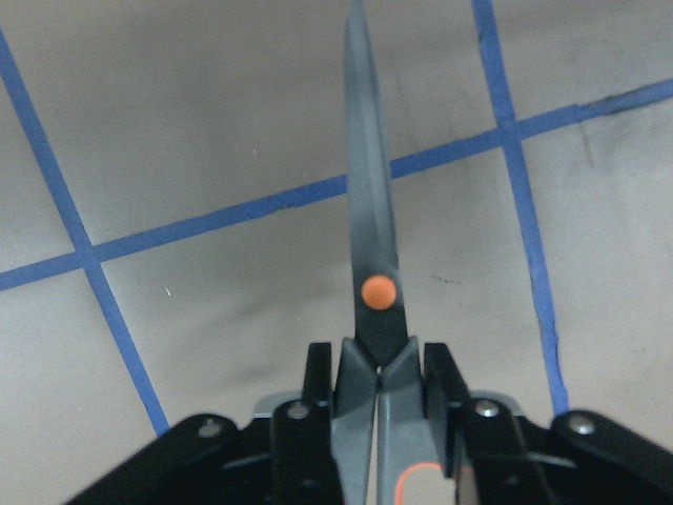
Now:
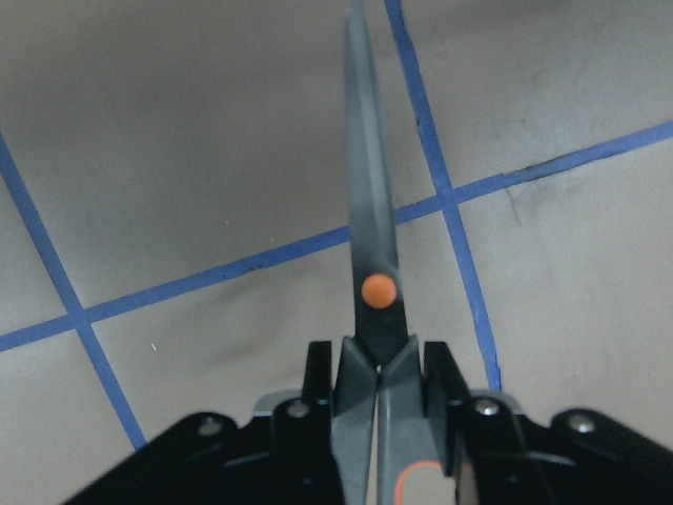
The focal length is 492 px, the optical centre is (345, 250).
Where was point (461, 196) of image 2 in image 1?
[525, 130]
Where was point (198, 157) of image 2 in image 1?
[223, 73]
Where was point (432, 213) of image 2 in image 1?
[491, 149]
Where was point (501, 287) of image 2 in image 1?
[565, 241]
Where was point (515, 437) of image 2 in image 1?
on the gripper
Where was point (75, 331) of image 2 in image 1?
[82, 271]
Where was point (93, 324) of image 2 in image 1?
[102, 263]
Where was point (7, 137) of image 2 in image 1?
[11, 44]
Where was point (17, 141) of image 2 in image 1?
[21, 49]
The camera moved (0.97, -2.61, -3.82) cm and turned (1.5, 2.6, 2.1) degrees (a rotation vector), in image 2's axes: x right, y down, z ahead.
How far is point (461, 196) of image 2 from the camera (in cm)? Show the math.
In image 1: (525, 130)
Lens distortion: small
Corrected for the turn = (525, 130) rotated by (-1.5, -2.6, -2.1) degrees = (495, 139)
Shift in y = 139 − 196 = -57 px
Pixels from centre = 139 − 250 = -111 px
Depth = (focal length × move down − pixels from centre × move ahead) / shift = (492 × (-2.61) − (-111) × (-3.82)) / (-57) = (-1284.12 − 424.02) / (-57) = -1708.14 / (-57) = 30.0 cm
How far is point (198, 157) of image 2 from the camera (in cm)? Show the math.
In image 1: (223, 73)
Lens distortion: small
Corrected for the turn = (223, 73) rotated by (-1.5, -2.6, -2.1) degrees = (194, 90)
Shift in y = 90 − 157 = -67 px
Pixels from centre = 90 − 250 = -160 px
Depth = (focal length × move down − pixels from centre × move ahead) / shift = (492 × (-2.61) − (-160) × (-3.82)) / (-67) = (-1284.12 − 611.2) / (-67) = -1895.32 / (-67) = 28.3 cm
